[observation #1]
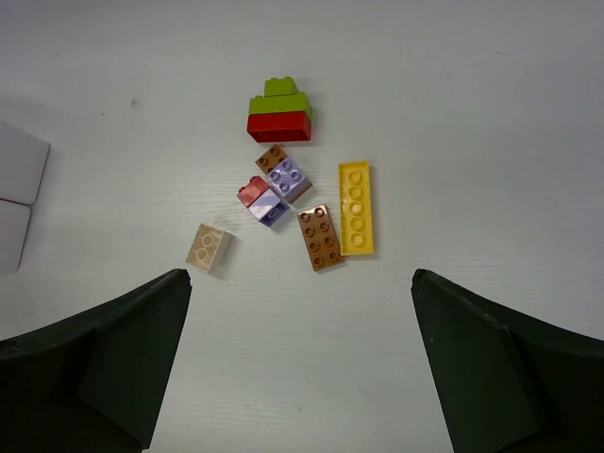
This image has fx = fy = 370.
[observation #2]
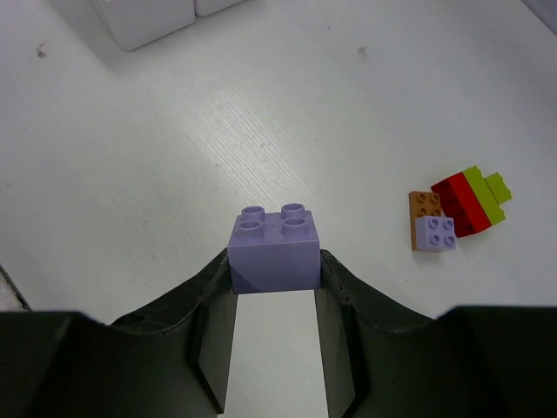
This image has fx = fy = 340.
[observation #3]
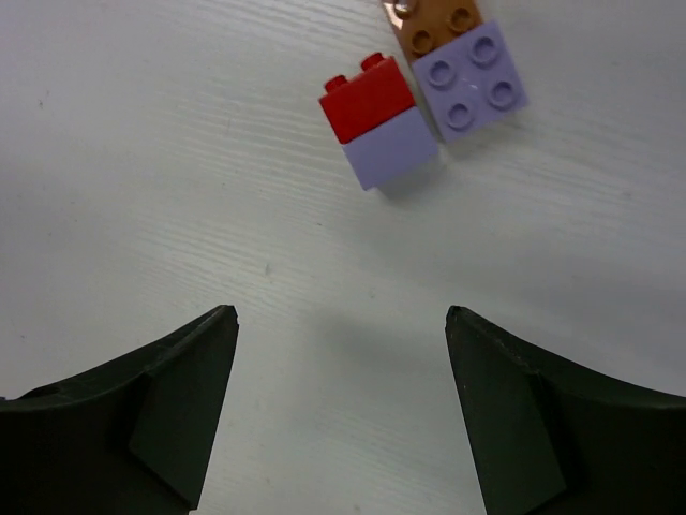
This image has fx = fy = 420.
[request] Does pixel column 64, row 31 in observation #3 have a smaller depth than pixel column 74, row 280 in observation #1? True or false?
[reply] True.
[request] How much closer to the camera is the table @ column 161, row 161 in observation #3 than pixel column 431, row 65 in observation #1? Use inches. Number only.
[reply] 7.2
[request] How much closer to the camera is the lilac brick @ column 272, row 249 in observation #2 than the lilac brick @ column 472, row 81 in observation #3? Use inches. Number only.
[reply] 1.2
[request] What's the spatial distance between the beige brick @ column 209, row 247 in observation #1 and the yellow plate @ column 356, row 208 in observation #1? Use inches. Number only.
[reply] 6.3
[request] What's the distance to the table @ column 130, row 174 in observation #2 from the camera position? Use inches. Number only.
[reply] 13.2
